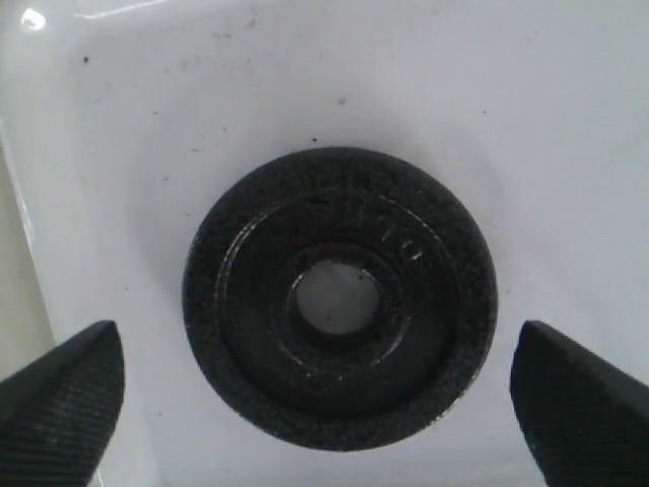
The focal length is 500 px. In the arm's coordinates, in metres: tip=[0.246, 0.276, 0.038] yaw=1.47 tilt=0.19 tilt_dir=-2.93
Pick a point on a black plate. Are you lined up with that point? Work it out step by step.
Black plate: at (339, 298)
Spot straight below the gripper: (325, 305)
Gap right in the image ~ 0.004 m
Gap up in the image ~ 0.001 m
Image right, in the arm's axes = (cos(yaw), sin(yaw)) = (cos(1.47), sin(1.47)) = (0.101, 0.995)
Image up, in the arm's axes = (-sin(yaw), cos(yaw)) = (-0.995, 0.101)
Move = gap right * image right + gap up * image up = 0.004 * (0.101, 0.995) + 0.001 * (-0.995, 0.101) = (-0.001, 0.004) m
Target = tip + move = (0.246, 0.276) + (-0.001, 0.004) = (0.245, 0.280) m
Length of the move = sqrt((-0.001)**2 + 0.004**2) = 0.004 m
Lined up (within 0.02 m)? 0.004 < 0.02, so yes
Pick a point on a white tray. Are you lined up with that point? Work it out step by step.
White tray: at (456, 81)
Spot straight below the gripper: (325, 305)
Gap right in the image ~ 0.035 m
Gap up in the image ~ 0.067 m
Image right, in the arm's axes = (cos(yaw), sin(yaw)) = (cos(1.47), sin(1.47)) = (0.101, 0.995)
Image up, in the arm's axes = (-sin(yaw), cos(yaw)) = (-0.995, 0.101)
Move = gap right * image right + gap up * image up = 0.035 * (0.101, 0.995) + 0.067 * (-0.995, 0.101) = (-0.063, 0.042) m
Target = tip + move = (0.246, 0.276) + (-0.063, 0.042) = (0.183, 0.318) m
Length of the move = sqrt((-0.063)**2 + 0.042**2) = 0.076 m
Lined up (within 0.02 m)? 0.076 >= 0.02, so no
